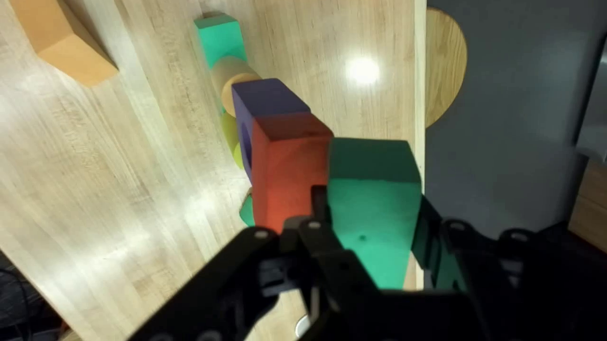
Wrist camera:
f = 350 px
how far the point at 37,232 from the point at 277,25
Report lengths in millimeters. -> 383 millimeters.
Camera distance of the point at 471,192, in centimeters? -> 235.8 centimeters.
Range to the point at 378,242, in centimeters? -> 15.3 centimeters.
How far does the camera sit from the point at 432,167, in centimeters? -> 210.4 centimeters.
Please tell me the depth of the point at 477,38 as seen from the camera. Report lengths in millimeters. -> 1779 millimeters.
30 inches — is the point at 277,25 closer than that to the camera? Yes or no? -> Yes.
